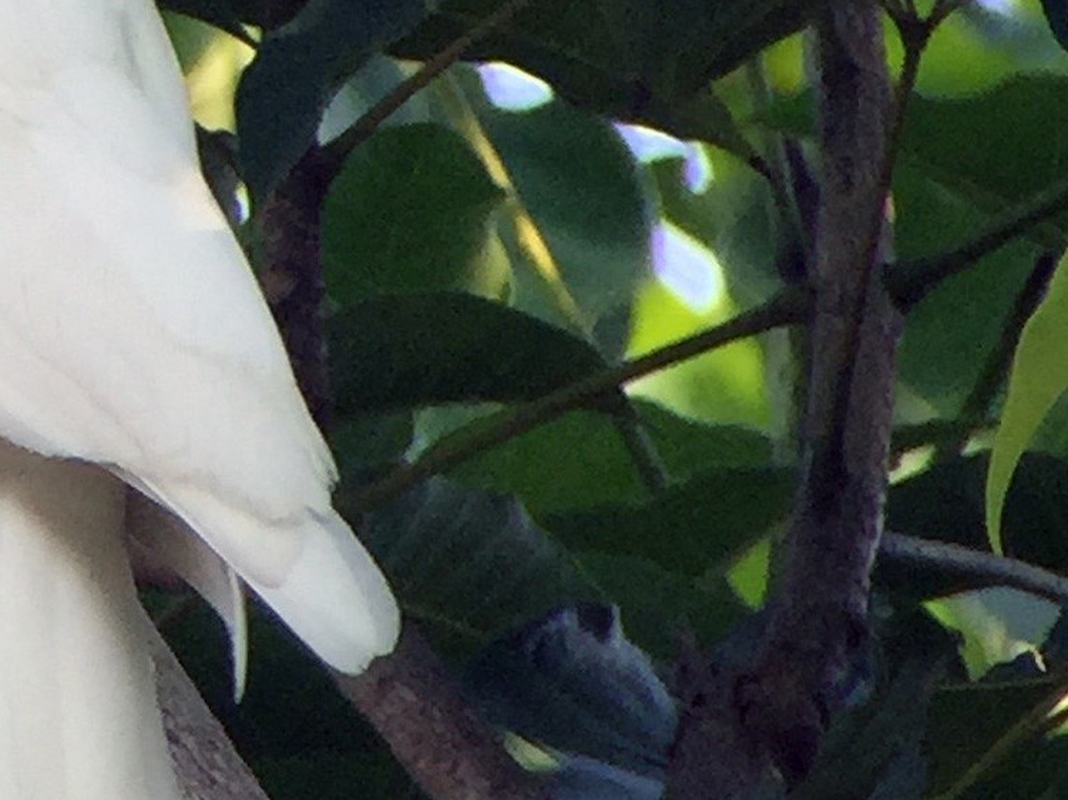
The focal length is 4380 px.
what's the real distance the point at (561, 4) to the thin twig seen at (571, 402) 0.070 metres
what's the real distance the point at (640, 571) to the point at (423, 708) 0.096 metres
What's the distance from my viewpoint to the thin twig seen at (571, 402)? 0.743 metres
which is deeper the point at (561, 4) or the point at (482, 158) the point at (482, 158)
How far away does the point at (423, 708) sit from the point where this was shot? 0.694 metres
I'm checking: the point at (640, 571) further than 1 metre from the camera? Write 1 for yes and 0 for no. 0
